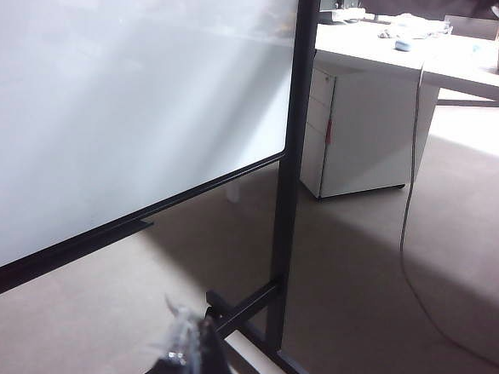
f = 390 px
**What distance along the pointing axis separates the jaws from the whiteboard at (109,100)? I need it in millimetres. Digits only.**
368

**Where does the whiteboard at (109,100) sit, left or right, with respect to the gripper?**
left

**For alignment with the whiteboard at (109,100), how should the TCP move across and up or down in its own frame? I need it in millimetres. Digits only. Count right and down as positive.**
[-139, 59]

